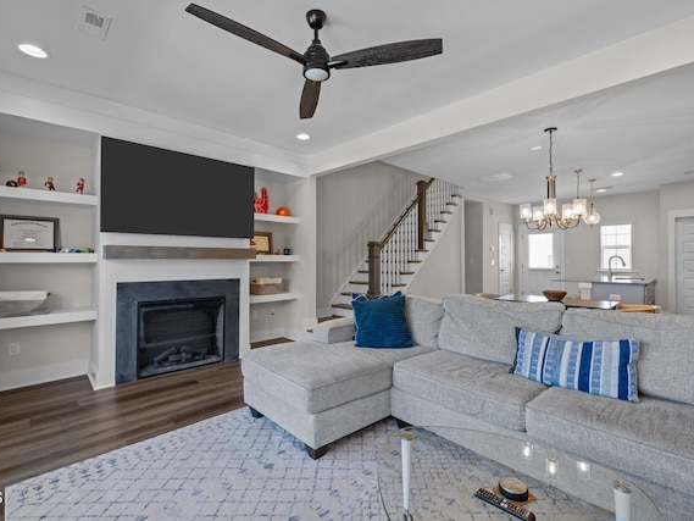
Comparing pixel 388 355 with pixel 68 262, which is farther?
pixel 68 262

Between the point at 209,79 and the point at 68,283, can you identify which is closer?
the point at 209,79

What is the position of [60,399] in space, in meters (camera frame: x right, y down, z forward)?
(-2.44, 1.18, 3.16)

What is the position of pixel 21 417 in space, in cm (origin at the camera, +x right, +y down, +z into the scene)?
(-245, 118, 280)

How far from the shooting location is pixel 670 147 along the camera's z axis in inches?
187

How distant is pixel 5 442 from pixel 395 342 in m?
2.75

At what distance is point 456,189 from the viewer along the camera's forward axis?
7.56 metres

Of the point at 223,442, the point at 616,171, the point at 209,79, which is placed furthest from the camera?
the point at 616,171

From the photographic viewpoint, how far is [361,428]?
99.3 inches

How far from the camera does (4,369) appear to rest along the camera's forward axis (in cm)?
340

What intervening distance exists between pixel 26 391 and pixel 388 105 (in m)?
4.25

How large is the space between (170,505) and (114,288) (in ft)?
7.91

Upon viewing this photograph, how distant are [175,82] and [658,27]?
140 inches

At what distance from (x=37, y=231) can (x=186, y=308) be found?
4.99 ft

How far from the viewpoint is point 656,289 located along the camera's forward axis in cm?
702

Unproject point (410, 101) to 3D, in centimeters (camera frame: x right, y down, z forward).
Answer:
(60, -150, 347)

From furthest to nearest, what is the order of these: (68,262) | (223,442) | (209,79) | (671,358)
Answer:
(68,262)
(209,79)
(223,442)
(671,358)

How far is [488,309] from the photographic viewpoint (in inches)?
111

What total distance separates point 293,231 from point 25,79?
311 cm

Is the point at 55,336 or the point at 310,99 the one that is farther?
the point at 55,336

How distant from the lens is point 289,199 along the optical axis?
538 cm

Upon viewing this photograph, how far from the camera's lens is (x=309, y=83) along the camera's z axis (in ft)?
8.11

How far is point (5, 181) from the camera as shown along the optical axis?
340 centimetres
